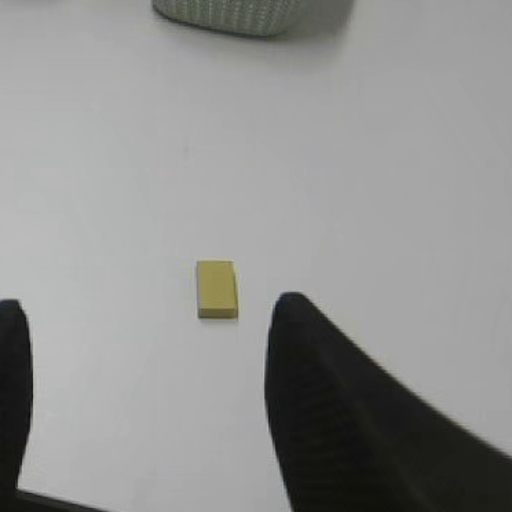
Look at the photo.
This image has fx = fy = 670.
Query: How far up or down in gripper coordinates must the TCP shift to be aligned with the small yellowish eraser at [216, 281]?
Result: It's 11.9 centimeters down in the gripper's frame.
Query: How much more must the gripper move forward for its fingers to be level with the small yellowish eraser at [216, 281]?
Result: 22.5 centimeters in the pointing direction.
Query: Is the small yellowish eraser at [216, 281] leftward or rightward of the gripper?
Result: Right!
